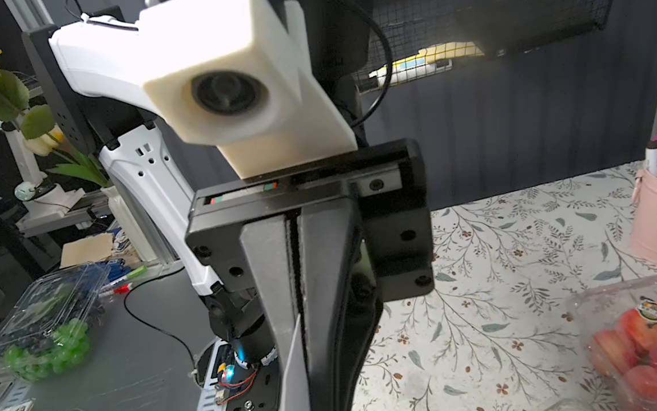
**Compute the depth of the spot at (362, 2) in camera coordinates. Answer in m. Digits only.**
0.18

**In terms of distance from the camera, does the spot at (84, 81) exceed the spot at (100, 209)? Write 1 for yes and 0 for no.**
0

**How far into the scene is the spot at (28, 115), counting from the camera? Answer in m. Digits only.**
0.63

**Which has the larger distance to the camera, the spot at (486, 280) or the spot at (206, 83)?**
spot at (486, 280)

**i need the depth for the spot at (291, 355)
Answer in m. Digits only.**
0.11

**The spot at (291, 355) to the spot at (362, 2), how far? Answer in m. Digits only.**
0.15

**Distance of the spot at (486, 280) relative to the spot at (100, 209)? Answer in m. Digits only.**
1.15

